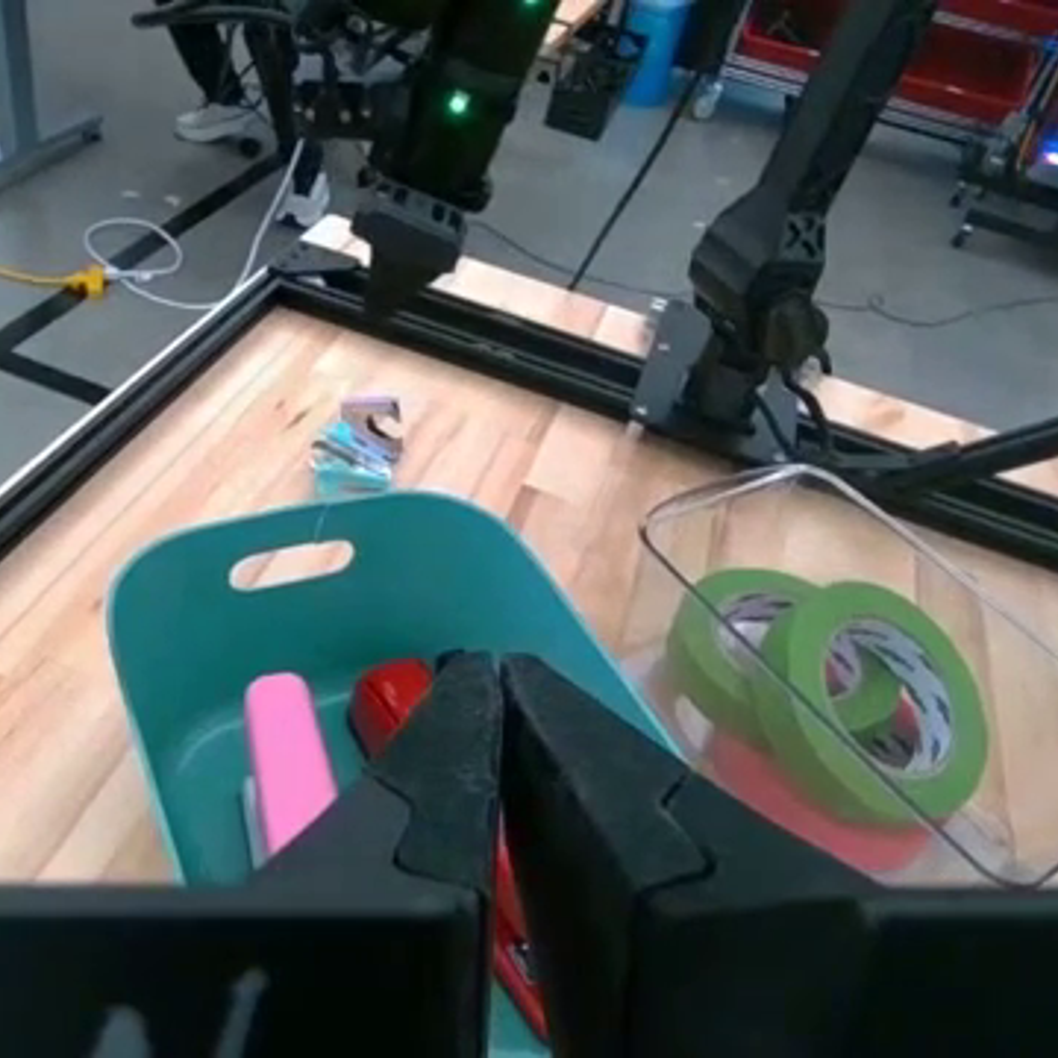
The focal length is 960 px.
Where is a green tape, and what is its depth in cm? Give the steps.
Pixel: (862, 612)
Opposite edges: (780, 615), (965, 800)
Size in pixels = √((965 - 780)² + (800 - 615)²) = 262 px
Actual size ≈ 12.2 cm
Depth = focal length · actual size / size in pixels = 960 · 12.2 / 262 = 44.7 cm
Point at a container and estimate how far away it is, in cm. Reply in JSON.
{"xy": [933, 789], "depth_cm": 45.4}
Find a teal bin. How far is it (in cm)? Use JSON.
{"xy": [445, 586], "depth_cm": 47.1}
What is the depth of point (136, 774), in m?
0.454
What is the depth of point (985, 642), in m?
0.624
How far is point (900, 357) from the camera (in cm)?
279.0
